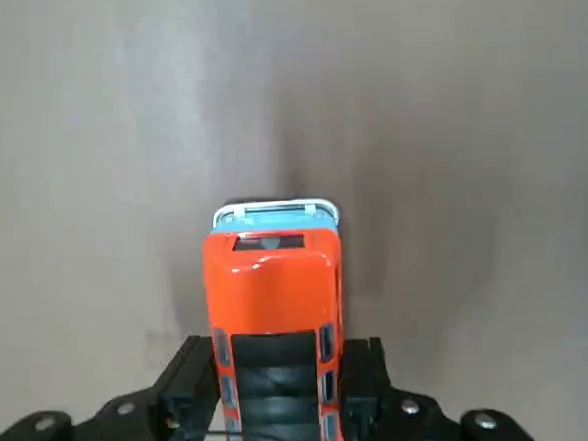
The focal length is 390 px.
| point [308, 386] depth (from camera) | 12.3 centimetres |
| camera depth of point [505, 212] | 16.9 centimetres |
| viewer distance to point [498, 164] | 16.4 centimetres |
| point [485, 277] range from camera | 17.7 centimetres |
